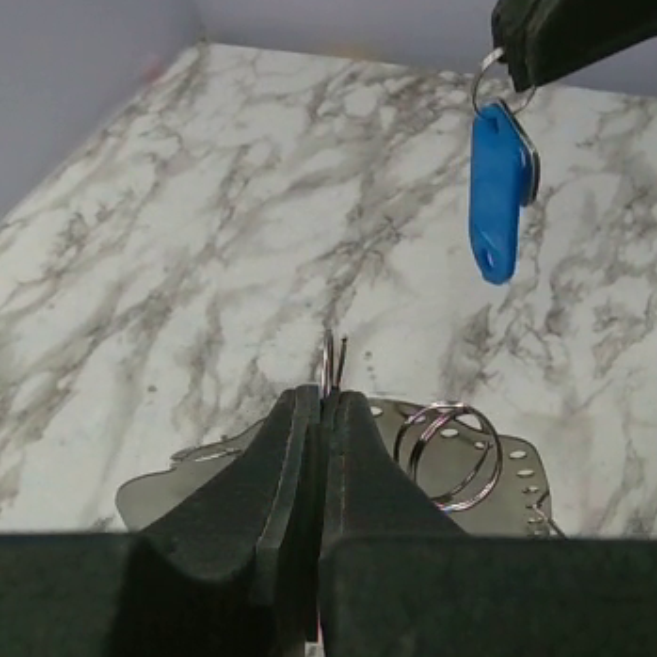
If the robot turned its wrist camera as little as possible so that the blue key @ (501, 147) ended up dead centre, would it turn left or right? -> Right
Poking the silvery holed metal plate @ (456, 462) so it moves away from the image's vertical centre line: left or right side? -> Left
